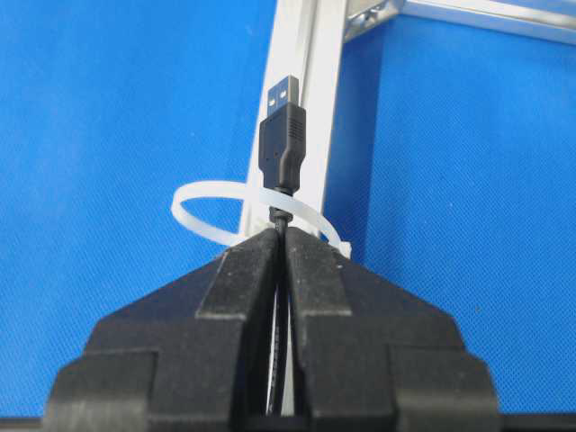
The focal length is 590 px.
The depth of the spot at pixel (392, 409) is 6.6 cm.
The vector from the spot at pixel (161, 34) to the spot at pixel (392, 409) has a length of 24.1 cm.
Between the spot at pixel (529, 407) and the spot at pixel (278, 75), the distance is 16.1 cm.
